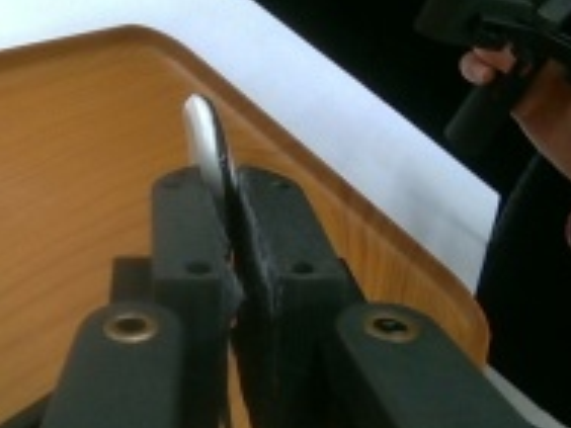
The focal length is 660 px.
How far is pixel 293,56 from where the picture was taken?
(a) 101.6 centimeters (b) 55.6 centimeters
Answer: (b) 55.6 centimeters
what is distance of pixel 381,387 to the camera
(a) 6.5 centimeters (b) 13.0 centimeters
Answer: (a) 6.5 centimeters
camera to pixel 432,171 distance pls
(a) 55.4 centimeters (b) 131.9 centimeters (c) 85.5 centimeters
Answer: (a) 55.4 centimeters
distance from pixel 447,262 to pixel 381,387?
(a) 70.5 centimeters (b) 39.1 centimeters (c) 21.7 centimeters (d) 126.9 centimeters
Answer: (b) 39.1 centimeters
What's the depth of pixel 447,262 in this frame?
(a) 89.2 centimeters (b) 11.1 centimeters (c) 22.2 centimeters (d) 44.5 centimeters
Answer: (d) 44.5 centimeters
